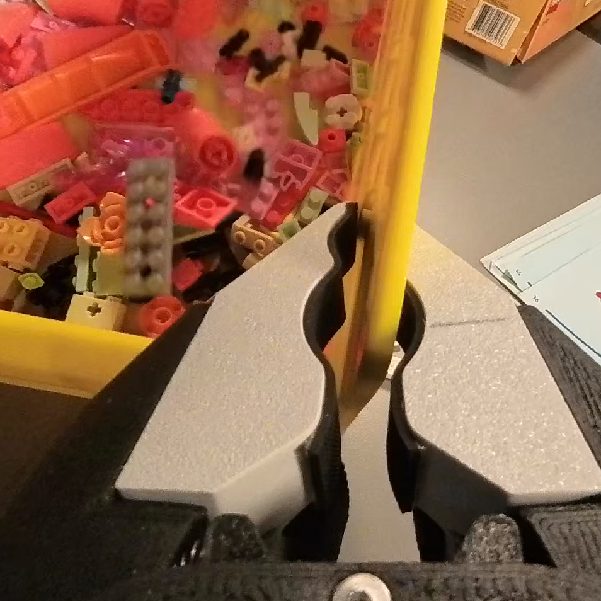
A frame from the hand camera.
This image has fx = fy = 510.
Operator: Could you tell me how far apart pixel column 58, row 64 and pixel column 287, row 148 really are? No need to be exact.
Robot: about 4 inches
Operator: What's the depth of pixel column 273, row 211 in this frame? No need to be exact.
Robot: about 8 inches
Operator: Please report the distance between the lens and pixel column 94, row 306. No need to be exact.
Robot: about 7 inches
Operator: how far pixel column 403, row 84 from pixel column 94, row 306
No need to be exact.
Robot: about 5 inches
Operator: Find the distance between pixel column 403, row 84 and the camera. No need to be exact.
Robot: about 4 inches
